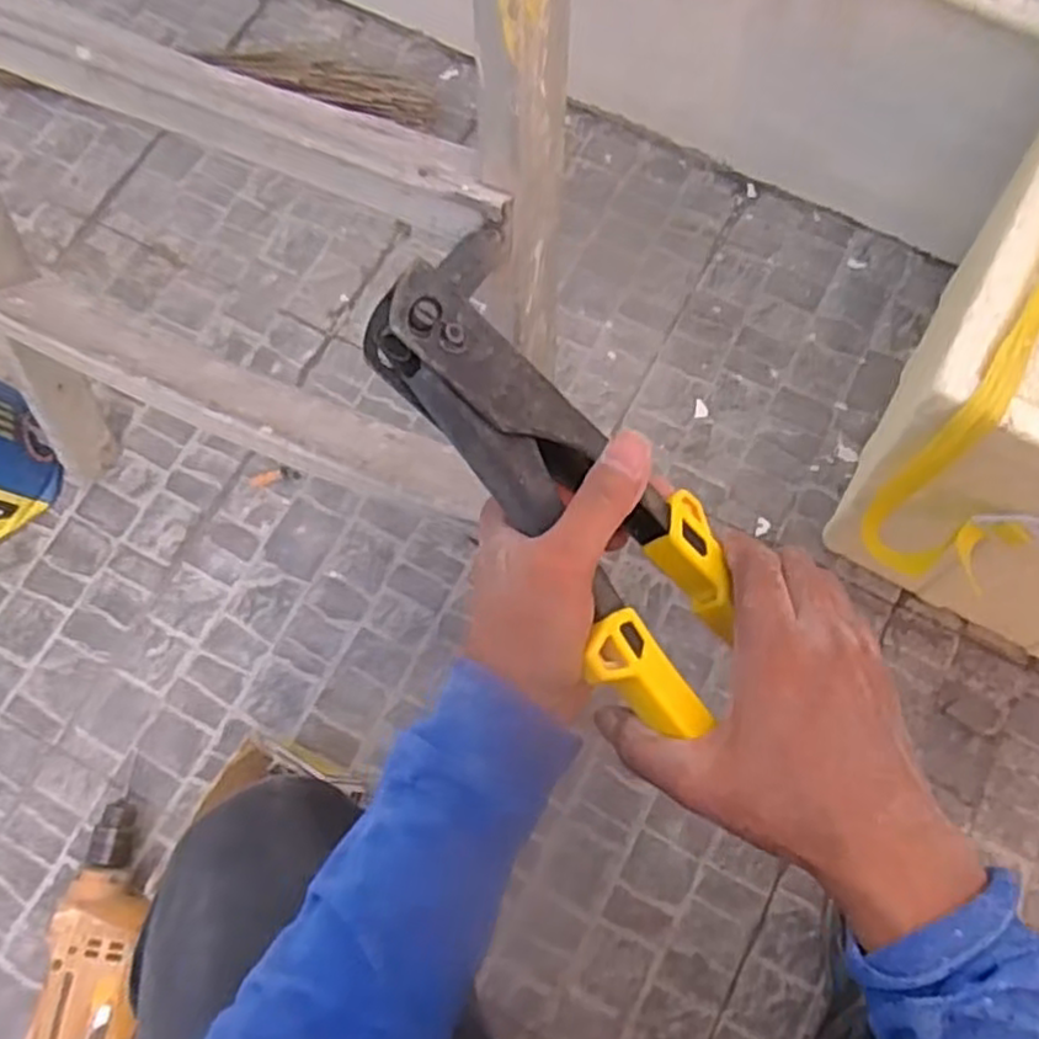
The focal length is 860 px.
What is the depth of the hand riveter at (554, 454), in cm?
35.3
